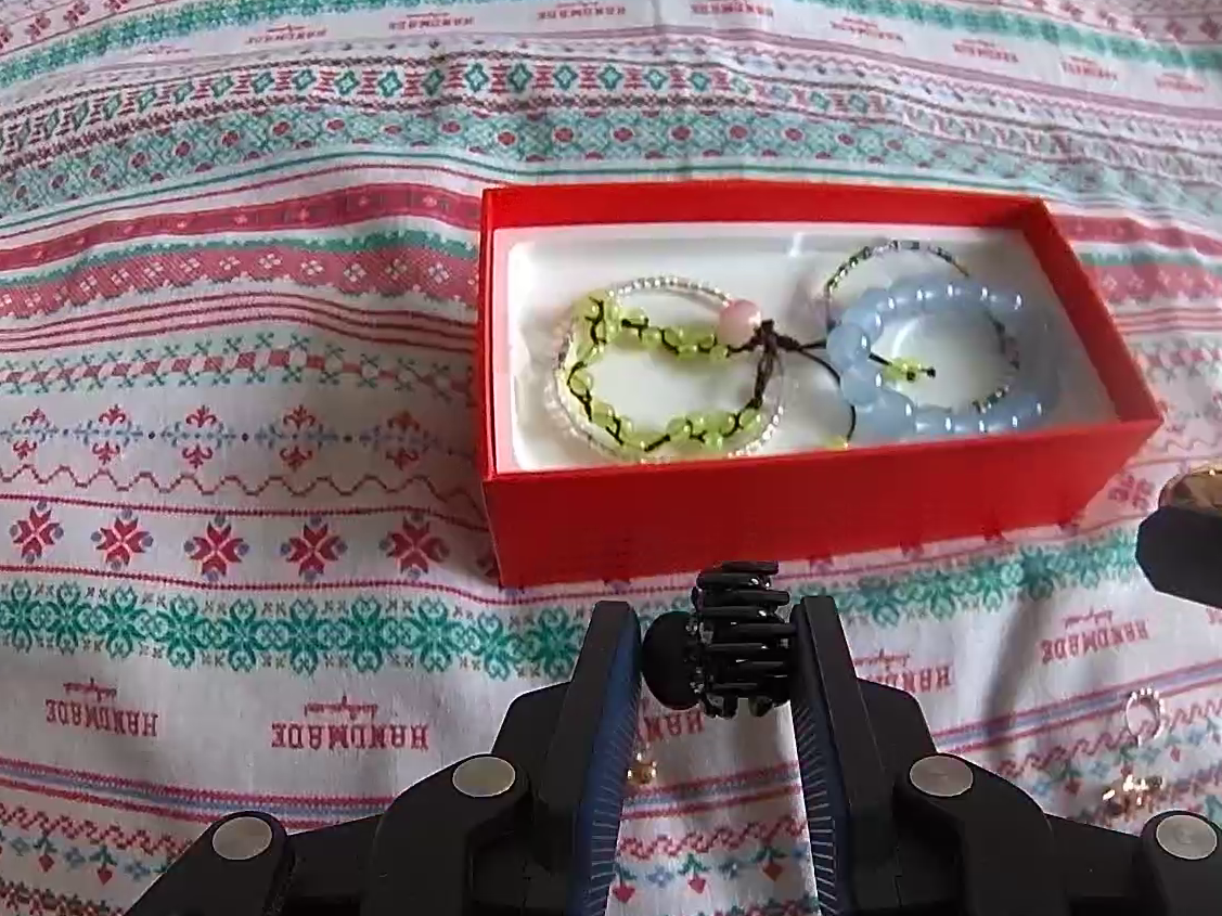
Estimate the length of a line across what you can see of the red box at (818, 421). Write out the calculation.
True span ≈ 11.0 cm
Edges: (801, 183), (829, 556)
Span in pixels = √((829 - 801)² + (556 - 183)²) = 374 px
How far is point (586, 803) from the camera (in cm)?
7.4
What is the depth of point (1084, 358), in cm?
23.0
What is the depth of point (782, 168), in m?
0.298
